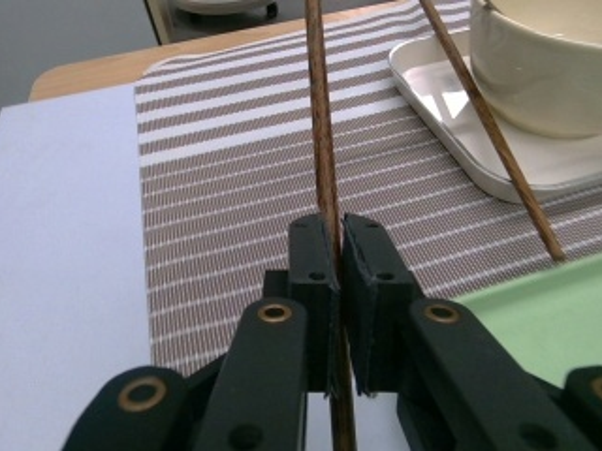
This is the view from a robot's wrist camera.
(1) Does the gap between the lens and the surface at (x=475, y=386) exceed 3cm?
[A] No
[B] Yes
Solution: B
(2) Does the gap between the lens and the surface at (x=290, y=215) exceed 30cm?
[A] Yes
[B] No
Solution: B
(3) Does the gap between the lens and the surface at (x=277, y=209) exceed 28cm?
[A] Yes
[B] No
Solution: B
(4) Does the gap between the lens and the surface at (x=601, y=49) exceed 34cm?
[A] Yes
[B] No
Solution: B
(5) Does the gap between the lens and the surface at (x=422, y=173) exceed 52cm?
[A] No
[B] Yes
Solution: A
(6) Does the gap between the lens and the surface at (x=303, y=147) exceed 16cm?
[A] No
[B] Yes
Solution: B
